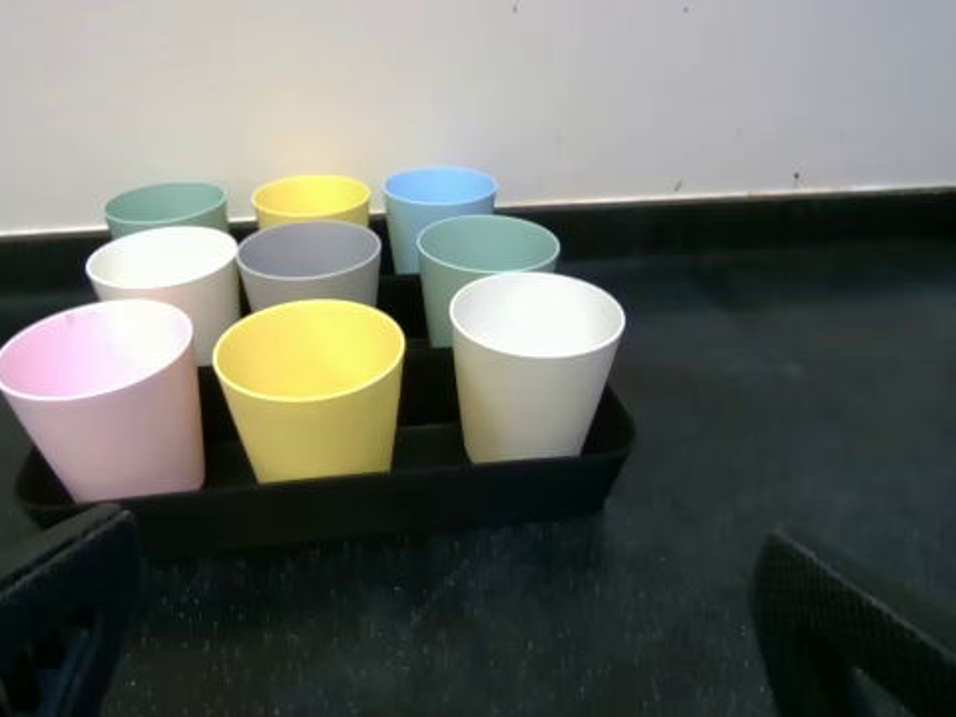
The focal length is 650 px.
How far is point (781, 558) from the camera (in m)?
0.084
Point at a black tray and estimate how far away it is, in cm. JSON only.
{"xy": [437, 490], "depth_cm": 26.9}
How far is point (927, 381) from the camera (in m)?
0.383
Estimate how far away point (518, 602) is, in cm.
25.8
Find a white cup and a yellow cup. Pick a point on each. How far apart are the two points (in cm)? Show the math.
White cup: pixel (538, 321), depth ≈ 30.5 cm
Yellow cup: pixel (309, 357), depth ≈ 30.1 cm
Gap in the image plane ≈ 10.9 cm
Depth gap = 30.5 − 30.1 = 0.4 cm
Total distance = √(gap in the image plane² + depth gap²) = √(10.9² + 0.4²) = 10.9 cm
